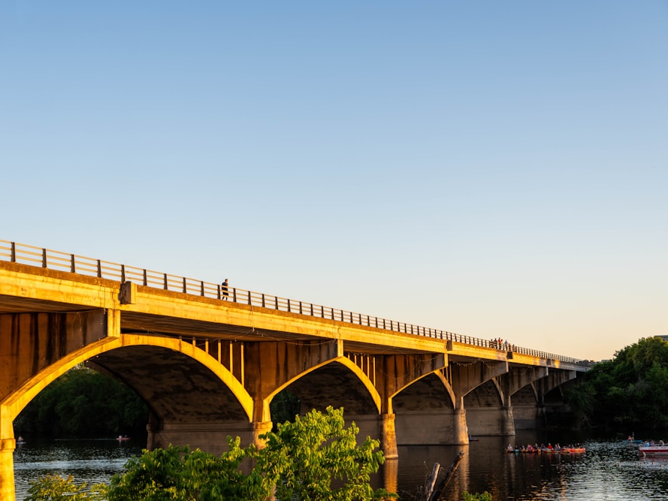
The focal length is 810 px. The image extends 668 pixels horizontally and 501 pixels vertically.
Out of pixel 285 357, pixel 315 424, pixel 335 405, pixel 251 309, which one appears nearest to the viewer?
pixel 315 424

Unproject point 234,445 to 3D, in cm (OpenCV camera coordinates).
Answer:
(-329, 648, 2700)

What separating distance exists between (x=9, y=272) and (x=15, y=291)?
0.71 metres

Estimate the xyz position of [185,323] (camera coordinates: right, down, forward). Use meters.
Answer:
(-7.42, 3.64, 40.59)

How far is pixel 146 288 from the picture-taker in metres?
37.0

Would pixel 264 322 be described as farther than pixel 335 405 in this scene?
No

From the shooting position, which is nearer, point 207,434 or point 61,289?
point 61,289

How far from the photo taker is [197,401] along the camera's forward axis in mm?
51269

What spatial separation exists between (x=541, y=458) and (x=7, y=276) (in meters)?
61.5

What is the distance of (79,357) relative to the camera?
3429 centimetres

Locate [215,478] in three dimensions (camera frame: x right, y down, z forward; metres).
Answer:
(-3.63, 6.99, 24.90)

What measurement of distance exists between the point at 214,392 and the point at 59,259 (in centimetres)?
1936

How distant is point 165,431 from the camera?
5388cm

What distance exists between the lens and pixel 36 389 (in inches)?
1310

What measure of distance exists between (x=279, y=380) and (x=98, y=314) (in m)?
21.2

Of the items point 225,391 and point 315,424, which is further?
point 225,391

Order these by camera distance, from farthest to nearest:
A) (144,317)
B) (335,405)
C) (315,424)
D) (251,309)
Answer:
(335,405) → (251,309) → (144,317) → (315,424)

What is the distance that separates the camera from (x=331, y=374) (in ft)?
219

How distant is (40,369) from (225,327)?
1225cm

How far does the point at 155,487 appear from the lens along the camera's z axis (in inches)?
1011

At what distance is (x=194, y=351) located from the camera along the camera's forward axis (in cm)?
4521

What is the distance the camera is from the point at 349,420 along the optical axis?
73.8 metres

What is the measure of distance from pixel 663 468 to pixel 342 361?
2891 cm
